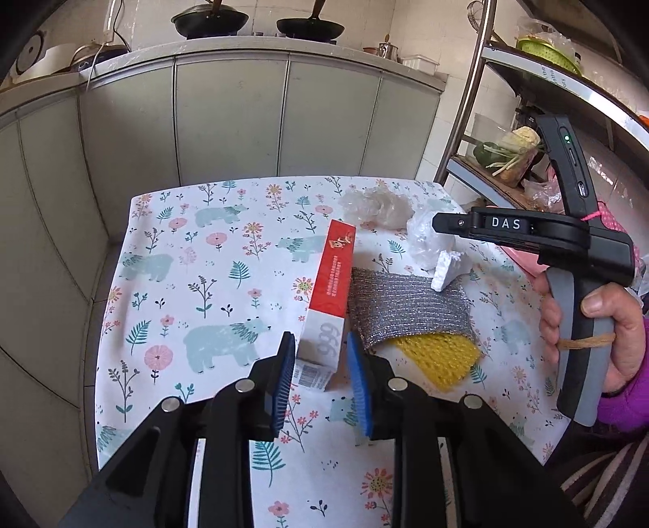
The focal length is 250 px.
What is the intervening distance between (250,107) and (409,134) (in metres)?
0.755

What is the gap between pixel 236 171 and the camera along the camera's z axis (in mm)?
872

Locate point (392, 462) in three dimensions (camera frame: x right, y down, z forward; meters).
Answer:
(0.043, 0.116, 0.120)

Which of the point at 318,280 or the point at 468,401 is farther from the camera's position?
the point at 318,280

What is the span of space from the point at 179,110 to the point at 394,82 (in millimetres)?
856

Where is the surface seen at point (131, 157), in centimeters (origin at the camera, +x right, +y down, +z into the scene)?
(-68.2, -42.3, 62.1)

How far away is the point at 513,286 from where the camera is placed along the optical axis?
27.0cm

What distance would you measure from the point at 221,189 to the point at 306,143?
740 mm

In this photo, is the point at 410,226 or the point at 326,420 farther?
the point at 410,226

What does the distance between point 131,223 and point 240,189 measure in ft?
0.488

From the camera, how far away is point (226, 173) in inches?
33.81

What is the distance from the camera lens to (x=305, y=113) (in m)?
0.806

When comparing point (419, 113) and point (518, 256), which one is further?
point (419, 113)

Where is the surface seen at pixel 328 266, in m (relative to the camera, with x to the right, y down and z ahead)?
(0.004, -0.007, 0.177)

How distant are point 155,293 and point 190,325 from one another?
1.98 inches

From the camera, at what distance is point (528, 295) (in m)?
0.259

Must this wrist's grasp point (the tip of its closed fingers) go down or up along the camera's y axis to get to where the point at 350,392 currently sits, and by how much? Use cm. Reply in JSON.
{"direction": "down", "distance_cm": 4.3}

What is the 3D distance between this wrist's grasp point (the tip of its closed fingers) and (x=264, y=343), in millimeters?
60

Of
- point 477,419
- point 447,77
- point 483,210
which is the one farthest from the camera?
point 447,77

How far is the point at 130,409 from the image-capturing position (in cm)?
11.0

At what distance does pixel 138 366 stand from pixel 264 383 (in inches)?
4.90

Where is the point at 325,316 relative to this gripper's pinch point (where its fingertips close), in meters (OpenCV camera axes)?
(0.002, -0.011, 0.016)

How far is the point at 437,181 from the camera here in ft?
2.235

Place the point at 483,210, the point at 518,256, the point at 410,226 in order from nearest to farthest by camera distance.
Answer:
the point at 483,210 < the point at 410,226 < the point at 518,256

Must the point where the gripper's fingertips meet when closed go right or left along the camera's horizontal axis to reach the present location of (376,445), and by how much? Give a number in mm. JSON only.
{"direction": "right", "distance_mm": 34}

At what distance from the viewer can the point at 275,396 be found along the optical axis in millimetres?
74

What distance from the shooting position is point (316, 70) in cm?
68.0
